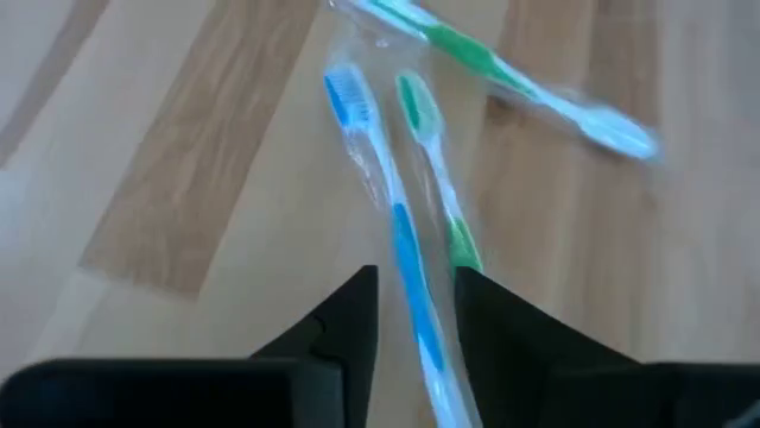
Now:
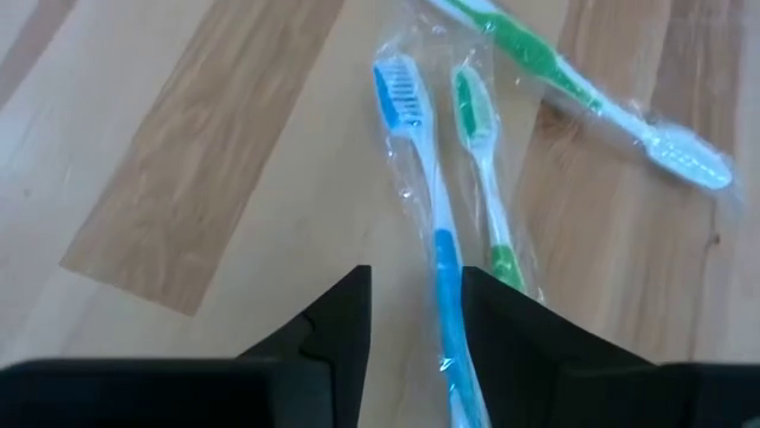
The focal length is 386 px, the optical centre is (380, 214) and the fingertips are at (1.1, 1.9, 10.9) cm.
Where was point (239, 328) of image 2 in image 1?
[234, 313]
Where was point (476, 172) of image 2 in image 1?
[426, 158]
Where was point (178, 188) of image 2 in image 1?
[176, 194]
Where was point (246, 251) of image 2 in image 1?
[237, 245]
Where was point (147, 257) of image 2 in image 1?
[152, 257]
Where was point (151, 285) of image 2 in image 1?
[156, 281]
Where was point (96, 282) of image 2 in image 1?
[108, 281]
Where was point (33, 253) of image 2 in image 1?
[53, 259]
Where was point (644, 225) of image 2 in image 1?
[585, 193]
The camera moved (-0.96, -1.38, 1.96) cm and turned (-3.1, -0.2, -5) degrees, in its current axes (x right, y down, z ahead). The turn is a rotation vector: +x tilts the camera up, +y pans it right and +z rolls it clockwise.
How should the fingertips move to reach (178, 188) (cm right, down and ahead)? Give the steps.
Match in image 1: (176, 194)
Lens distortion: small
Without the rotation = (176, 194) rotated by (3.1, 0.2, 5) degrees = (180, 155)
Parallax in y = 155 − 188 = -33 px
Pixels from centre = 155 − 214 = -59 px
Depth = (focal length × move down − pixels from centre × move ahead) ÷ parallax = (386 × (-1.38) − (-59) × 1.96) ÷ (-33) = (-532.68 − (-115.64)) ÷ (-33) = -417.04 ÷ (-33) = 12.6 cm
Right of the camera = (x − centre x) × depth ÷ focal length = (178 − 380) × 12.6 ÷ 386 = -6.6 cm
Down from the camera = (y − centre y) × depth ÷ focal length = (188 − 214) × 12.6 ÷ 386 = -0.8 cm
Offset = (right, down, depth) − fingertips = (-6.6, -0.8, 12.6) − (1.1, 1.9, 10.9) = (-7.7, -2.7, 1.7) cm
Between the fingers? no
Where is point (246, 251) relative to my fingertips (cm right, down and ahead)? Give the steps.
Match in image 1: (237, 245)
Lens distortion: small
Without the rotation = (237, 245) rotated by (3.1, 0.2, 5) degrees = (238, 212)
Parallax in y = 212 − 251 = -39 px
Pixels from centre = 212 − 214 = -2 px
Depth = (focal length × move down − pixels from centre × move ahead) ÷ parallax = (386 × (-1.38) − (-2) × 1.96) ÷ (-39) = (-532.68 − (-3.92)) ÷ (-39) = -528.76 ÷ (-39) = 13.6 cm
Right of the camera = (x − centre x) × depth ÷ focal length = (246 − 380) × 13.6 ÷ 386 = -4.7 cm
Down from the camera = (y − centre y) × depth ÷ focal length = (251 − 214) × 13.6 ÷ 386 = 1.3 cm
Offset = (right, down, depth) − fingertips = (-4.7, 1.3, 13.6) − (1.1, 1.9, 10.9) = (-5.8, -0.6, 2.7) cm
Between the fingers? no
